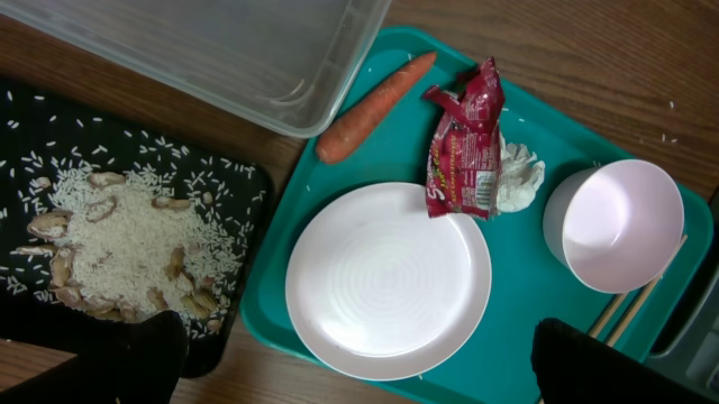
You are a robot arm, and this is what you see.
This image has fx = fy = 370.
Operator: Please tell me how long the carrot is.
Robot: about 4.9 in
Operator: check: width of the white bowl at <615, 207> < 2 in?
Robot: nope
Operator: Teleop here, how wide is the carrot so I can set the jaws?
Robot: about 0.9 in
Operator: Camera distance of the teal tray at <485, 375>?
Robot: about 15.0 in
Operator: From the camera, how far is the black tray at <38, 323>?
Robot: about 11.8 in
